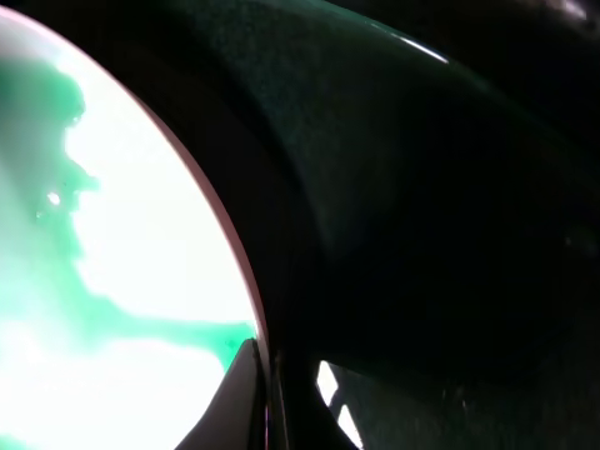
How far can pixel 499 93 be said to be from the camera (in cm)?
7.7

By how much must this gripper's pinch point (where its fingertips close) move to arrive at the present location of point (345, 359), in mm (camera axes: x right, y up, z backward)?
(20, 3, -2)

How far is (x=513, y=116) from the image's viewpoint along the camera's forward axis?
0.255 feet

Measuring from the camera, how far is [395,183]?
0.084 meters

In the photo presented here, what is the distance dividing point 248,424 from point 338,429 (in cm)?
1.3

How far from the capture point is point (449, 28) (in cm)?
7.7

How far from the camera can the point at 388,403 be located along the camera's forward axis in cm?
9.7

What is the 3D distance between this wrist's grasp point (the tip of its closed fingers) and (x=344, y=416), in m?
0.025

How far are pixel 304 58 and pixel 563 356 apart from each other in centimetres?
7.9

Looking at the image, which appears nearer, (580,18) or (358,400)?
(580,18)

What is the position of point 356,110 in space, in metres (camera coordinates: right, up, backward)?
(0.011, 0.023, -0.083)

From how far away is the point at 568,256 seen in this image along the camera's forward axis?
0.264 ft

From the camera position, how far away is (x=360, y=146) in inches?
3.30

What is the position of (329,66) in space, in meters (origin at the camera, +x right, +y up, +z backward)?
(0.006, 0.032, -0.082)

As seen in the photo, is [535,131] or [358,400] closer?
[535,131]

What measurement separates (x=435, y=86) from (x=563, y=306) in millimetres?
49

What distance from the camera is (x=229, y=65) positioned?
0.286 ft

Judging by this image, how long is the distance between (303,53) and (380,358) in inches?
2.70

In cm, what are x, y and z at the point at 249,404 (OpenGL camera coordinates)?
(-0.8, -2.9, -6.6)

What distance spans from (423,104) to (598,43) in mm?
28

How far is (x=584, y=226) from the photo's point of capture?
3.10 inches
